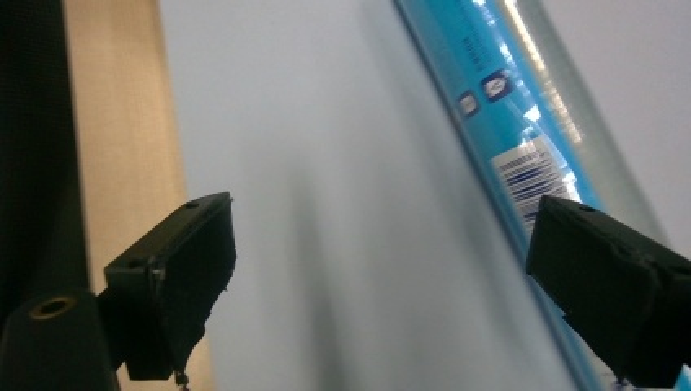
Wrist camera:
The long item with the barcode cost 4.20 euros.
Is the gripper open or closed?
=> It is open
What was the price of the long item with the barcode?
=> 4.20 euros
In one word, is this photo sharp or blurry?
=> Blurry
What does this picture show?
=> Two black gripper fingers are held over a pale surface with a wood-coloured edge, where a long blue item with a barcode lies.
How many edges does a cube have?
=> Twelve edges
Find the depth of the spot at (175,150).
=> It's about 19.9 centimeters away.
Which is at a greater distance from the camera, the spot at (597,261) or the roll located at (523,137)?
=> The roll located at (523,137), I'd say.
